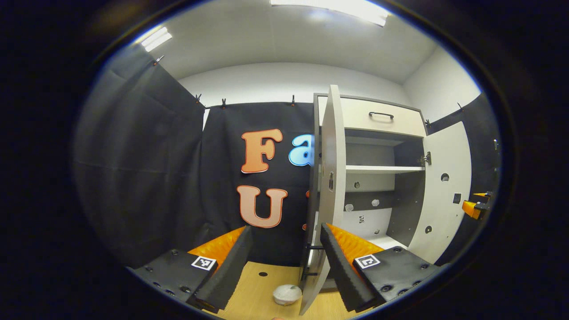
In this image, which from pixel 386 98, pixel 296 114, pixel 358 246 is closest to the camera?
pixel 358 246

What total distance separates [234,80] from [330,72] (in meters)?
0.596

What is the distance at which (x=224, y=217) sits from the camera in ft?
0.962

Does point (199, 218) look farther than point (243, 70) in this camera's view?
No

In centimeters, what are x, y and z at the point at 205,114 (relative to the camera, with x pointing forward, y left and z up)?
(35.1, 23.1, 15.9)

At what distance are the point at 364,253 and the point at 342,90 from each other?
678mm

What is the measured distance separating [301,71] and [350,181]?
66.1 centimetres

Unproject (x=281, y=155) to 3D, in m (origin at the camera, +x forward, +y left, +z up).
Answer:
(0.302, 0.006, 0.015)

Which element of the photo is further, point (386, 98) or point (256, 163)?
point (386, 98)

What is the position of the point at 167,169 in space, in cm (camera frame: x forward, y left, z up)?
(20.8, 22.5, -1.7)

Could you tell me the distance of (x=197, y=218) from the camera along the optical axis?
0.259m

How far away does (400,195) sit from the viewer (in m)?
0.200

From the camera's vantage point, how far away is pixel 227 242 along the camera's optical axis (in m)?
0.095

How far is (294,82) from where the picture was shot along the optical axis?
590 millimetres

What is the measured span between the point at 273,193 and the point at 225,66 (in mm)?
1050

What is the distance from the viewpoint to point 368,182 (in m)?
0.245

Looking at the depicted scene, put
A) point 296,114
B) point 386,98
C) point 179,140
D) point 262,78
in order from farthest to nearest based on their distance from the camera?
point 262,78 > point 386,98 > point 296,114 > point 179,140

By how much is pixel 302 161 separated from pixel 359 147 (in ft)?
0.401

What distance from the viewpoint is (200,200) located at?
27.8cm

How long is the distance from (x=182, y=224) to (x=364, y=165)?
403 mm

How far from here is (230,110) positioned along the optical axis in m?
0.347

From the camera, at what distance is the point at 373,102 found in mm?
157

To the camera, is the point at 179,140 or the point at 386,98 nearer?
the point at 179,140
